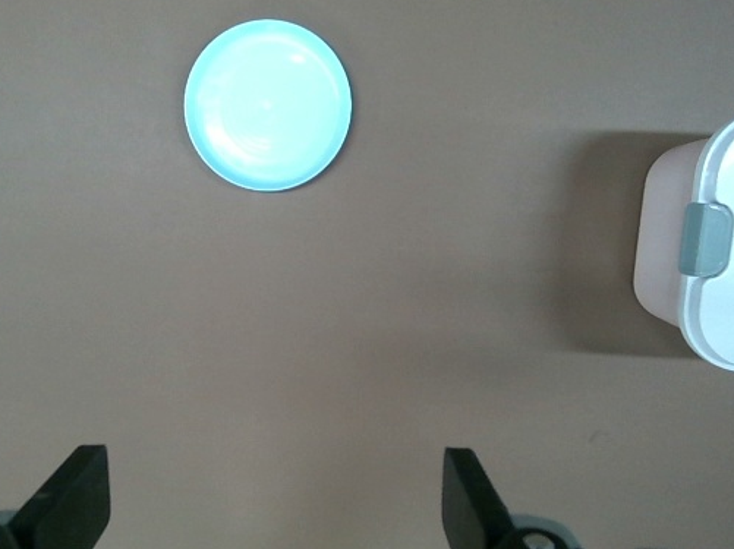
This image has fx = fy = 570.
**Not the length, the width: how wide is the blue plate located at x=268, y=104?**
Around 187 millimeters, I'd say.

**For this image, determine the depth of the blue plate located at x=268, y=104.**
Depth: 636 millimeters.

